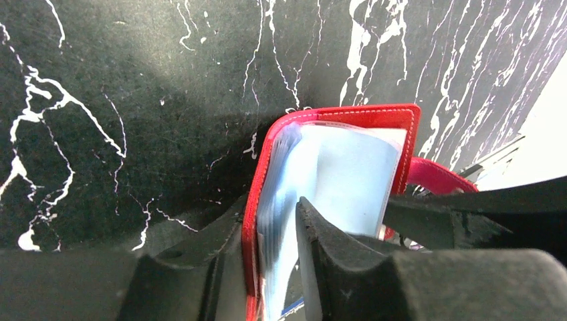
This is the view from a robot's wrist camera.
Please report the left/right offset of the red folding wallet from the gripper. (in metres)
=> right: 0.061
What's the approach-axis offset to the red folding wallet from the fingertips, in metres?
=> 0.040
